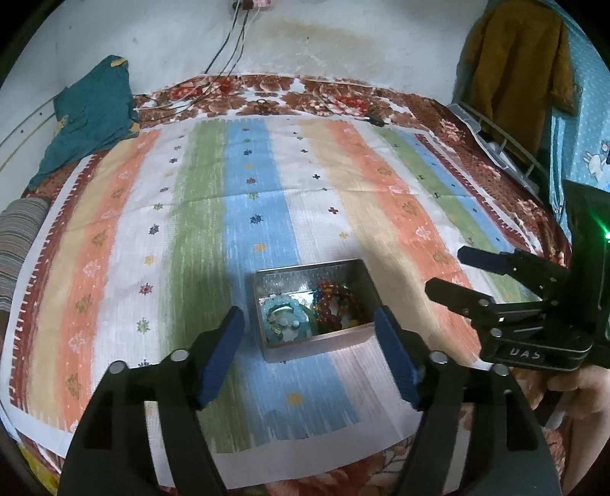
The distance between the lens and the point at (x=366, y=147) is 63.7 cm.
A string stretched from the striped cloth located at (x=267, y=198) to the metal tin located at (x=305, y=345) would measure 29.0 cm.
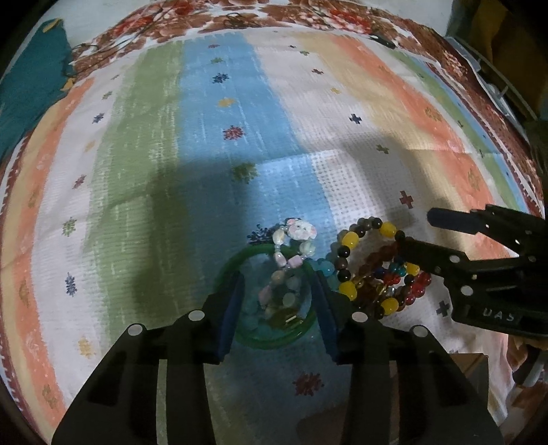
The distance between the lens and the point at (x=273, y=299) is 13.8 cm.
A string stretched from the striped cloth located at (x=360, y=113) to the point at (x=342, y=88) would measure 5.7 cm.
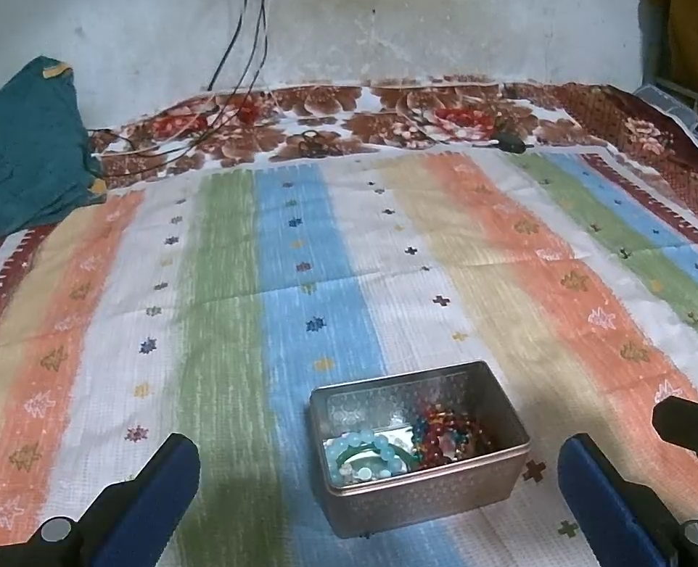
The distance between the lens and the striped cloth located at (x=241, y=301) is 51.1 cm.
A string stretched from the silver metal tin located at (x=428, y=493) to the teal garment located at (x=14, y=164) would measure 100.1 cm.
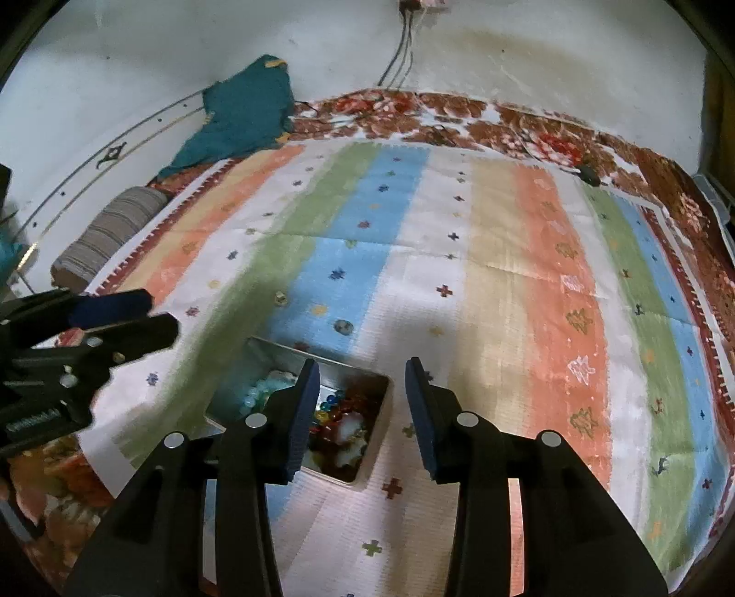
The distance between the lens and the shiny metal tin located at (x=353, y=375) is 23.3 cm.
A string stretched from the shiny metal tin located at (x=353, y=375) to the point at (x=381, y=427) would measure 6.1 cm.
